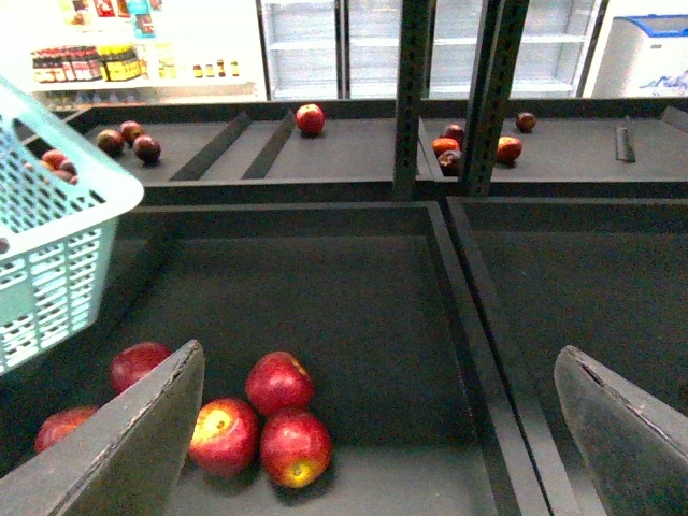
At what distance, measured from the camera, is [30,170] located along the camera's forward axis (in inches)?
21.36

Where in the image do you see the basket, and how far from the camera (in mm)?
[53,248], 390 mm

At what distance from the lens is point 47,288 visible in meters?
0.41

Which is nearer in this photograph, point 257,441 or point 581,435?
point 581,435

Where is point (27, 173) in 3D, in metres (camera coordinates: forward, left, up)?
(0.534, 0.399, 0.113)

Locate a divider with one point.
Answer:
[473,324]

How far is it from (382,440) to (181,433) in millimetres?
474

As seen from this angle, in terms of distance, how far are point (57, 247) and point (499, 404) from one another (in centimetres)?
49.8

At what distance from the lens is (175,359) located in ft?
0.29

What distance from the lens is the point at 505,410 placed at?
498 mm

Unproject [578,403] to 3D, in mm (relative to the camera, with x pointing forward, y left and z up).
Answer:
(92, -51, -30)

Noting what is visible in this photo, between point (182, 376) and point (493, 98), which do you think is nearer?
point (182, 376)

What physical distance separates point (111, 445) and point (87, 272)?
1.398 ft

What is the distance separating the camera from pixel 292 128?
1.49 meters

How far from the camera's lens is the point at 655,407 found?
7.7 centimetres

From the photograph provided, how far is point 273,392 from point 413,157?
572 mm

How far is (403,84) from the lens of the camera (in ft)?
2.65

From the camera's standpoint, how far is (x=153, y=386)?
0.263 ft
